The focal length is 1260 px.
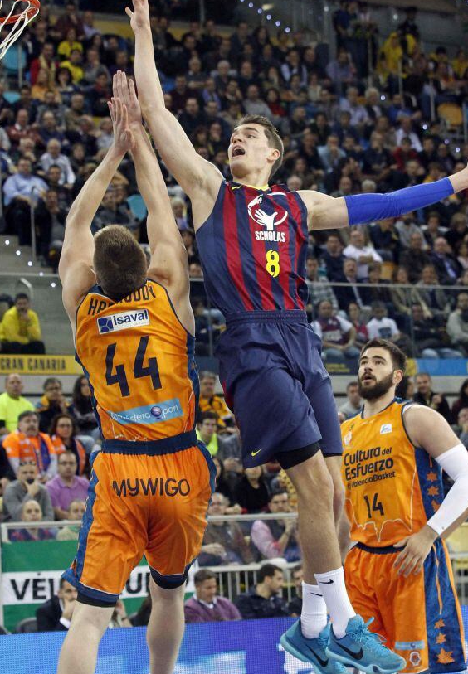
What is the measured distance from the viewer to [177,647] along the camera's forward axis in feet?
22.3

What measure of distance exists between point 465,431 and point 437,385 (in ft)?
3.56

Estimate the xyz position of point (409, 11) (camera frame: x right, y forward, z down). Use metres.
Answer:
(3.63, 26.35, -6.75)

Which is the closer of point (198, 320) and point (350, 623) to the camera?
point (350, 623)

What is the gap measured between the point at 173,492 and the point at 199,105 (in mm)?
14728

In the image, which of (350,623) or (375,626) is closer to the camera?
(350,623)

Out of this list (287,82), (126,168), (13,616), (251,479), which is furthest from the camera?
(287,82)

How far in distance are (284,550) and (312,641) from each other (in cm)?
604

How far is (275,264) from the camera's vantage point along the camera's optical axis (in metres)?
6.62

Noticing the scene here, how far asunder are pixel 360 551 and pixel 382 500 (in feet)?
1.19

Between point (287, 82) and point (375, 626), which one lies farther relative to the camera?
point (287, 82)

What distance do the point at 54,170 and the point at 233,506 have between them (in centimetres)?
620

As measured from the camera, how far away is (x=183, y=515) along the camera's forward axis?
653 cm

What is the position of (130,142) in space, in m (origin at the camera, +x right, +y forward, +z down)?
(-0.56, 6.82, -1.05)

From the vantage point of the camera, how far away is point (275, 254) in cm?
663

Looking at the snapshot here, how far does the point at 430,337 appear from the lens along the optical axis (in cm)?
1722

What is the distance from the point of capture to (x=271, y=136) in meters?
6.96

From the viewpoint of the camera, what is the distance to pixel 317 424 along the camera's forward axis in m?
6.57

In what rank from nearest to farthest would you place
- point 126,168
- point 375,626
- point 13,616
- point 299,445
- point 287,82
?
point 299,445 → point 375,626 → point 13,616 → point 126,168 → point 287,82

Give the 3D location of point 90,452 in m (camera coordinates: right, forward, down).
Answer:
(-1.58, 13.83, 1.27)

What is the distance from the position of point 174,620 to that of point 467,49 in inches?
913

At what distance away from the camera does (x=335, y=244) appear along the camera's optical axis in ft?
60.9

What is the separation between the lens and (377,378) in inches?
324
